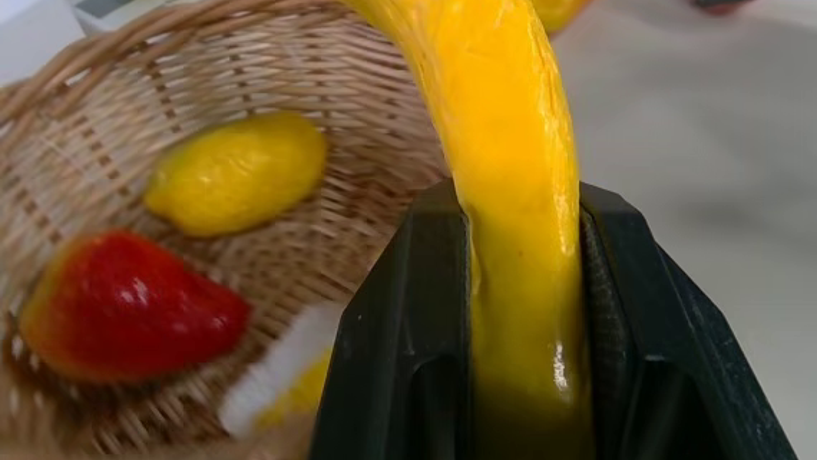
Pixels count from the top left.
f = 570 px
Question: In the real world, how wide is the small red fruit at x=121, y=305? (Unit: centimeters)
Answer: About 6.4cm, judging by the image.

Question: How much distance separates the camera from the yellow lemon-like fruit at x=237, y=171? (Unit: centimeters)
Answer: About 24.2cm.

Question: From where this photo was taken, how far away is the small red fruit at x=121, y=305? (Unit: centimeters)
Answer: That's 19.6cm.

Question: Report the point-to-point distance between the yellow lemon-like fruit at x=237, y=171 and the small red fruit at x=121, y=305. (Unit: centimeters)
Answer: Somewhere around 6.9cm.

